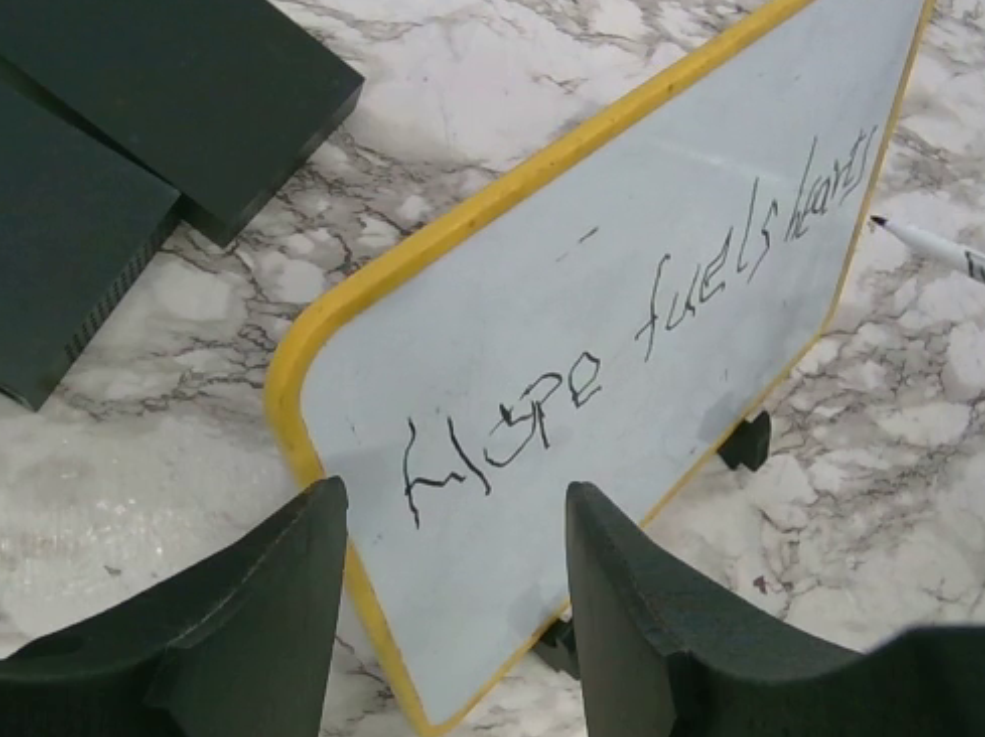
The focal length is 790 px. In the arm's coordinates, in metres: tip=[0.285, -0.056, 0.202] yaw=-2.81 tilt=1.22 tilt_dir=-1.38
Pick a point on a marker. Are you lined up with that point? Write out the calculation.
Marker: pixel (981, 268)
Spot straight below the gripper: (388, 538)
Offset right in the image: about 0.229 m
Offset up in the image: about 0.113 m
Image right, in the arm's axes = (cos(yaw), sin(yaw)) = (cos(-2.81), sin(-2.81)) = (-0.946, -0.326)
Image up, in the arm's axes = (-sin(yaw), cos(yaw)) = (0.326, -0.946)
Move = offset right * image right + offset up * image up = 0.229 * (-0.946, -0.326) + 0.113 * (0.326, -0.946) = (-0.180, -0.182) m
New position = tip + move = (0.285, -0.056) + (-0.180, -0.182) = (0.105, -0.238) m
Length of the move = sqrt((-0.180)^2 + (-0.182)^2) = 0.256 m
Lined up (within 0.02 m)? 0.256 >= 0.02, so no
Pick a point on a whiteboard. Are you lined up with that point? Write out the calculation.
Whiteboard: pixel (589, 321)
Spot straight below the gripper: (388, 538)
Offset right in the image: about 0.053 m
Offset up in the image: about 0.061 m
Image right, in the arm's axes = (cos(yaw), sin(yaw)) = (cos(-2.81), sin(-2.81)) = (-0.946, -0.326)
Image up, in the arm's axes = (-sin(yaw), cos(yaw)) = (0.326, -0.946)
Move = offset right * image right + offset up * image up = 0.053 * (-0.946, -0.326) + 0.061 * (0.326, -0.946) = (-0.030, -0.075) m
New position = tip + move = (0.285, -0.056) + (-0.030, -0.075) = (0.255, -0.131) m
Length of the move = sqrt((-0.030)^2 + (-0.075)^2) = 0.081 m
Lined up (within 0.02 m)? 0.081 >= 0.02, so no
